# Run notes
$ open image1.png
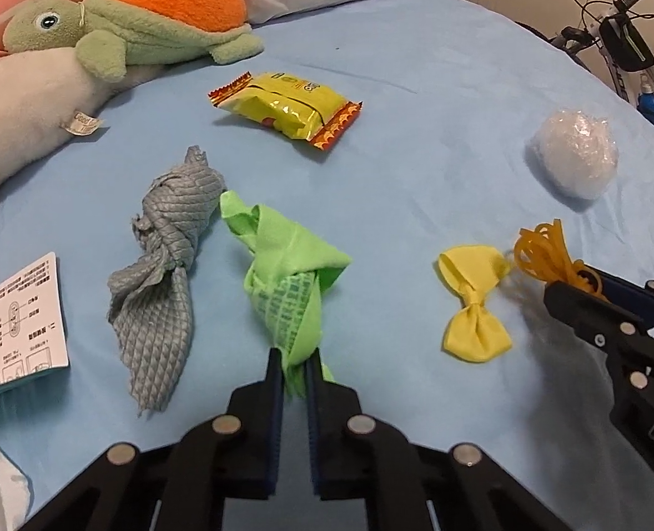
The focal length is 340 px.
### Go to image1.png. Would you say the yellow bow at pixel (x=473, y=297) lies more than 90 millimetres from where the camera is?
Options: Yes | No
Yes

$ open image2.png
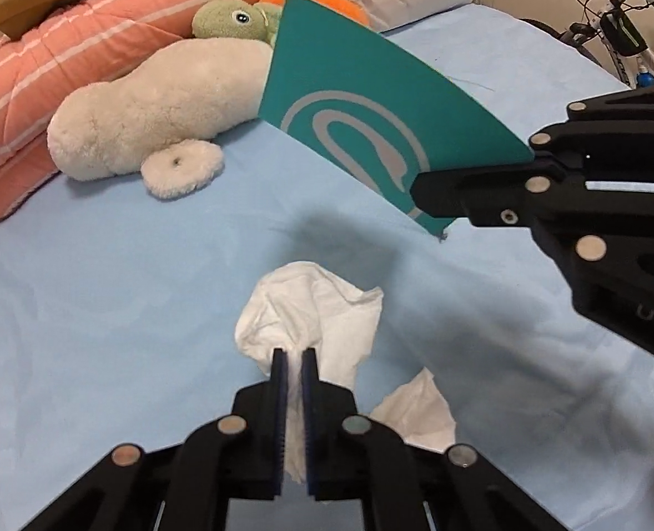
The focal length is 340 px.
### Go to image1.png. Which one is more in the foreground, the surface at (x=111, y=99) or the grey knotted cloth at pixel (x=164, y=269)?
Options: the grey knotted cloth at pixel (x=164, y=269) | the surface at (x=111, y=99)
the grey knotted cloth at pixel (x=164, y=269)

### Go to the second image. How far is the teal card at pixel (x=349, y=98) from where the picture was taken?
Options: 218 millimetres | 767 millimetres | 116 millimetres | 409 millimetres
116 millimetres

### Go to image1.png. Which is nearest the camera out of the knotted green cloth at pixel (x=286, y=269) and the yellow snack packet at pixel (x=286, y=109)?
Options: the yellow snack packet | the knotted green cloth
the knotted green cloth

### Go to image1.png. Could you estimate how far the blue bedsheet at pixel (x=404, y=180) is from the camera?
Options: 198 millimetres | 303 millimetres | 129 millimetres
198 millimetres

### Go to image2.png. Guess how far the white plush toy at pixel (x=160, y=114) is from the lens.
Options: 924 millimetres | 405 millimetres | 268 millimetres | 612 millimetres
268 millimetres

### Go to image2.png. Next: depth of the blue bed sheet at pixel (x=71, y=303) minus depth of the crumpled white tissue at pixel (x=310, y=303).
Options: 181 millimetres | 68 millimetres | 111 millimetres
111 millimetres

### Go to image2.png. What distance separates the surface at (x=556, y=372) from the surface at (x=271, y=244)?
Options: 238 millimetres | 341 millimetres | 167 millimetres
238 millimetres

